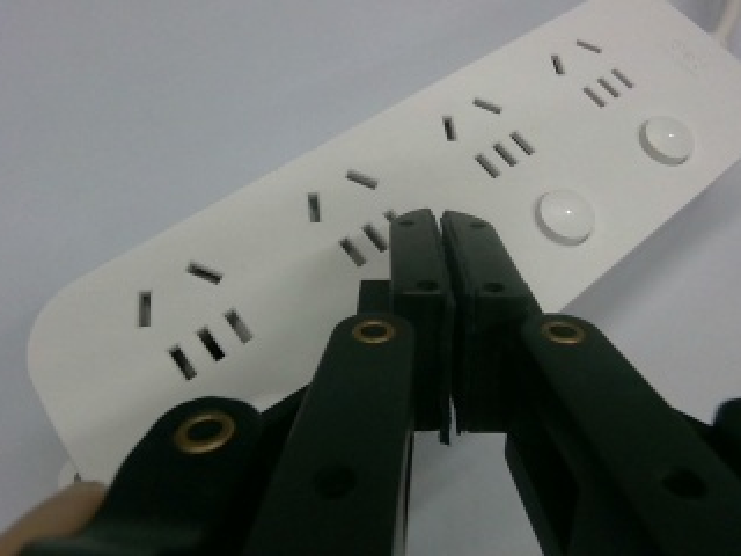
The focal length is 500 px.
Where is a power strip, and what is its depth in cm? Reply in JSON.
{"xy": [566, 142], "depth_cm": 14.0}
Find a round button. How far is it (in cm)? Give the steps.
Location: (665, 133)
Opposite edges: (648, 120), (687, 159)
Span in the image = √((687 − 648)² + (159 − 120)²) = 55 px
Actual span ≈ 1.6 cm
Distance = focal length × actual span ÷ span in the image = 500 × 1.6 ÷ 55 = 14.5 cm
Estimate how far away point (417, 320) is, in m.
0.082
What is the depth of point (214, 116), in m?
0.165
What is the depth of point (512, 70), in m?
0.150
